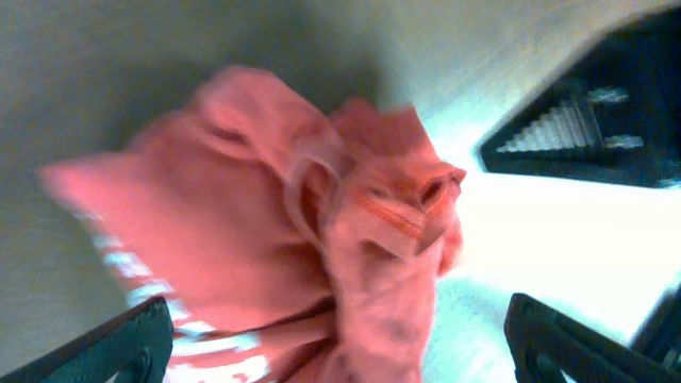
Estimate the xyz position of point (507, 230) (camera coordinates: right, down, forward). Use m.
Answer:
(0.137, 0.032, 0.286)

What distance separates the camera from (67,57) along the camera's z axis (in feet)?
0.612

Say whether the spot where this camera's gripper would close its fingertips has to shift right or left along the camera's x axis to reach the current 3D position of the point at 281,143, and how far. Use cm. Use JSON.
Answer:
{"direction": "left", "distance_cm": 2.8}

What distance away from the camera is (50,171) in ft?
0.604

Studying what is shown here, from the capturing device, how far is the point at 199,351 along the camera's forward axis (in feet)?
0.517

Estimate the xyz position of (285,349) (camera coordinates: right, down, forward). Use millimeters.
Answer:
(-27, 75, 165)

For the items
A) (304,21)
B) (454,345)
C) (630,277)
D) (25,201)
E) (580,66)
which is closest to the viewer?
(580,66)

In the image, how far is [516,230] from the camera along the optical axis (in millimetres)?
290

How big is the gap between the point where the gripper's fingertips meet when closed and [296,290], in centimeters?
7.9

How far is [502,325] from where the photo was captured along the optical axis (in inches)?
11.25

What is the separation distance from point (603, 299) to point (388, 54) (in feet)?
1.009

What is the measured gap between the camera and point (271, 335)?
165mm

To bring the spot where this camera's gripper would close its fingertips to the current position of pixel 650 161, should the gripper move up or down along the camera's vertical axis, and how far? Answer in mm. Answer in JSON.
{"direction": "up", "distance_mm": 46}

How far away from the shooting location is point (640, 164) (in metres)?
0.144

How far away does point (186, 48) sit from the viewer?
20.6cm

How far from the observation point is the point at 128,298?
0.644 ft

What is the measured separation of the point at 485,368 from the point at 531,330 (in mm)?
237

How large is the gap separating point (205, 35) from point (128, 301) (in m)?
0.164

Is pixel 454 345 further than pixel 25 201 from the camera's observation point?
Yes

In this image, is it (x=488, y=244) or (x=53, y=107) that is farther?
(x=488, y=244)

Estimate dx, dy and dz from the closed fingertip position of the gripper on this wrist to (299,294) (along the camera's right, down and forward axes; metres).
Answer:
(-0.020, 0.016, 0.075)

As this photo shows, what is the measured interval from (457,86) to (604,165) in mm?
138

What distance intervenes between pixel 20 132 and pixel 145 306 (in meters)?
0.165

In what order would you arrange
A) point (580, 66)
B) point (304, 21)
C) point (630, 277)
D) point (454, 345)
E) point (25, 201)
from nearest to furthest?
point (580, 66)
point (25, 201)
point (304, 21)
point (454, 345)
point (630, 277)

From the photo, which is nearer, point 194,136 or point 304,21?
point 194,136

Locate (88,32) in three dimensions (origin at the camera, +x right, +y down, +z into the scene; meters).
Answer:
(-0.140, -0.089, 0.190)

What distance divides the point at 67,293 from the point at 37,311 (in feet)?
0.051
